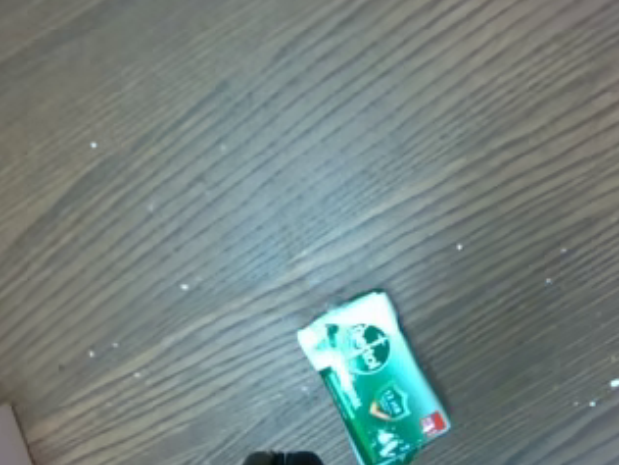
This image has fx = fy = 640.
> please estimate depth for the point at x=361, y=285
It's about 39 cm away.
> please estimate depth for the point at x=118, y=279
It's about 40 cm away.
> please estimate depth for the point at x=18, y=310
It's about 41 cm away.
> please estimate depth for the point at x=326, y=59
It's about 40 cm away.
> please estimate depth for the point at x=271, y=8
It's about 40 cm away.
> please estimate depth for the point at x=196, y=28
It's about 41 cm away.
